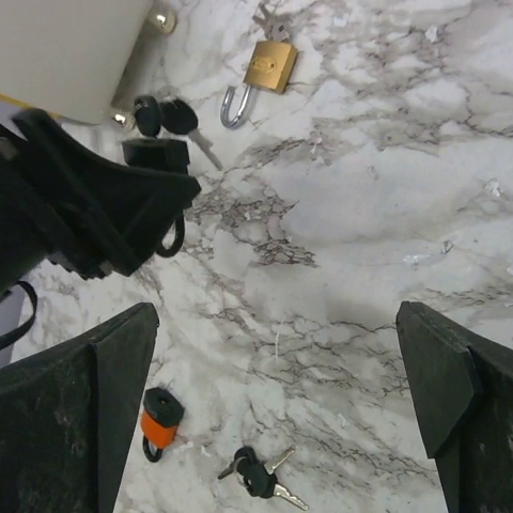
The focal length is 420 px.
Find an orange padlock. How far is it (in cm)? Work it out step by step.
Location: (164, 412)
Edge pixels: (157, 460), (165, 390)
Apparent size = sqrt((165 - 157)**2 + (460 - 390)**2) = 70 px
Actual size ~ 7.0 cm
Depth = focal length * actual size / apparent size = 420 * 7.0 / 70 = 42.0 cm
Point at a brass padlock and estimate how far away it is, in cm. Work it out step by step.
Location: (270, 64)
Edge pixels: (263, 87), (279, 42)
Apparent size = sqrt((279 - 263)**2 + (87 - 42)**2) = 48 px
Actual size ~ 4.0 cm
Depth = focal length * actual size / apparent size = 420 * 4.0 / 48 = 35.0 cm
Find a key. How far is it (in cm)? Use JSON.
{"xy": [280, 492], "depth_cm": 33.1}
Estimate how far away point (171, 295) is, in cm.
44.3
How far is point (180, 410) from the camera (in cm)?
40.7
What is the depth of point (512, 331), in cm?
24.3
